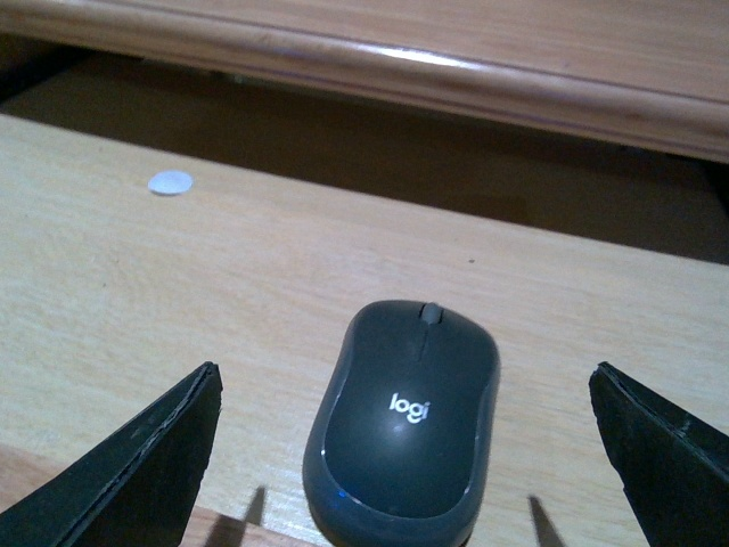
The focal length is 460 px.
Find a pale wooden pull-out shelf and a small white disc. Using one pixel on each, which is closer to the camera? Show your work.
Pale wooden pull-out shelf: at (138, 296), depth ≈ 20.4 cm
Small white disc: at (172, 184), depth ≈ 26.4 cm
Depths: 20.4 < 26.4
Answer: pale wooden pull-out shelf
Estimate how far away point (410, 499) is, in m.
0.12
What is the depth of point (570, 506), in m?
0.15
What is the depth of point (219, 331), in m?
0.19
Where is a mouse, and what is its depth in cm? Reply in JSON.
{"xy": [404, 423], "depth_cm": 13.2}
